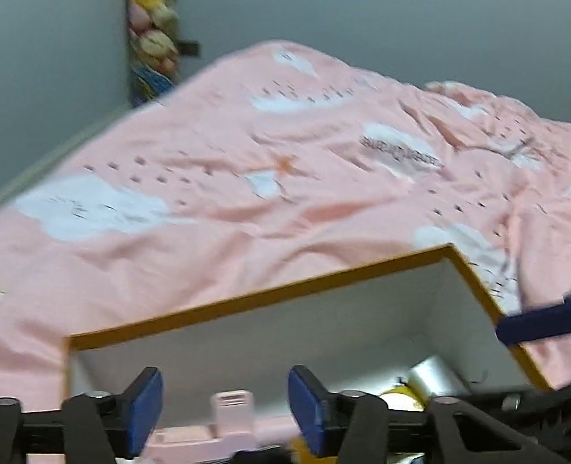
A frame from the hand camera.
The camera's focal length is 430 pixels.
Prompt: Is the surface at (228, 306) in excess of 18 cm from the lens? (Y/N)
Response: Y.

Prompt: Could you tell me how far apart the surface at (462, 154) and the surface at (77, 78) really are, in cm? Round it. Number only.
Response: 169

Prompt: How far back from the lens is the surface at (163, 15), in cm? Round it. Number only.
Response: 193

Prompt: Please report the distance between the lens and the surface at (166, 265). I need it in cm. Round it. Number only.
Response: 45

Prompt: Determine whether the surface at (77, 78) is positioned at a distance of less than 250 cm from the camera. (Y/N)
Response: Y.

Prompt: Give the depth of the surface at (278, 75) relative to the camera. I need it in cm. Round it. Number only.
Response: 109

